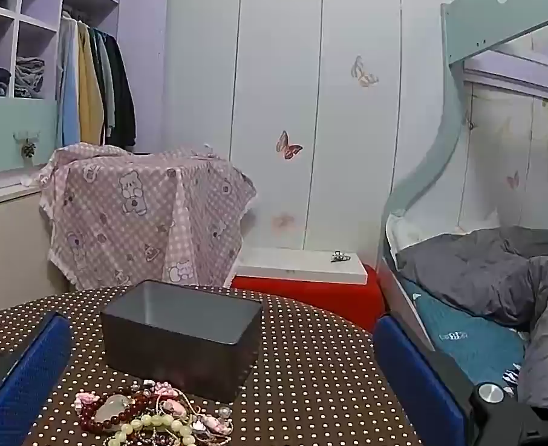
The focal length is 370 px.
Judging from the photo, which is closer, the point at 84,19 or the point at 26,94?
the point at 26,94

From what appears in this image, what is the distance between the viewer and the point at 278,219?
1776mm

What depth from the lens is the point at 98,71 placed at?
1.291 meters

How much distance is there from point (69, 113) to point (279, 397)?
1.254 meters

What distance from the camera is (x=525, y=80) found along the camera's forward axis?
148.0 centimetres

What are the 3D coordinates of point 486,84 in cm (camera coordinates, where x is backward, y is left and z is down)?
(-153.3, -105.8, -64.9)

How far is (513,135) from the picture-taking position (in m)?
1.581

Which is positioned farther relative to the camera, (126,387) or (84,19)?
(84,19)

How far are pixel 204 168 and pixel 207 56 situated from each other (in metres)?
0.682

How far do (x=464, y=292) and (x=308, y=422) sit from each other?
40.43 inches

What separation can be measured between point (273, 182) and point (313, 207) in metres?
0.221

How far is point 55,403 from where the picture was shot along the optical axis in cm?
26.4

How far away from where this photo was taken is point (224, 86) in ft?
5.412

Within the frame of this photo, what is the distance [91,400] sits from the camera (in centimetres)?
27.5

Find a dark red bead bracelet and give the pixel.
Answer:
(117, 411)

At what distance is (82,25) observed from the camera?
3.833 feet

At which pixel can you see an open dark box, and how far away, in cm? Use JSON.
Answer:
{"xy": [184, 342], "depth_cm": 30.2}

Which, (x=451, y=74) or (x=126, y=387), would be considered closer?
(x=126, y=387)

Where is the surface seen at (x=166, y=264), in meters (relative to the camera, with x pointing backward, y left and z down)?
(-1.019, 0.299, 0.118)
